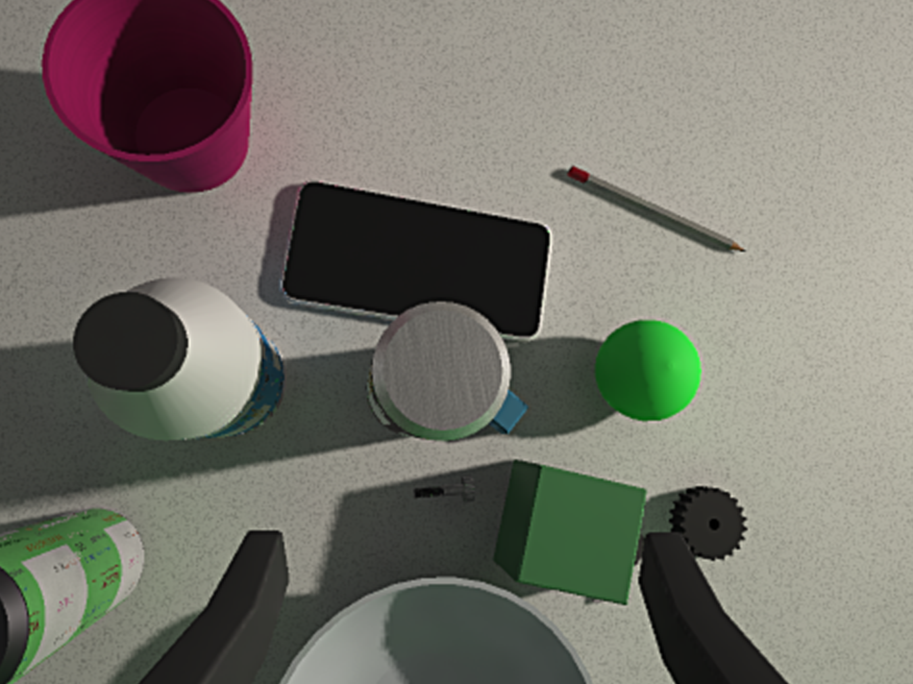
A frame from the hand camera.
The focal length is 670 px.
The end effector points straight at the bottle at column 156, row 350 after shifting 9.3 cm to the left and 0.2 cm up.
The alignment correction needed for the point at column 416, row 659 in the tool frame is 2.3 cm to the left and 21.8 cm down.
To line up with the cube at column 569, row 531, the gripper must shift right.
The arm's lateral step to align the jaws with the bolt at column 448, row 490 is 0.6 cm to the left.
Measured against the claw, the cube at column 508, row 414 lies right.
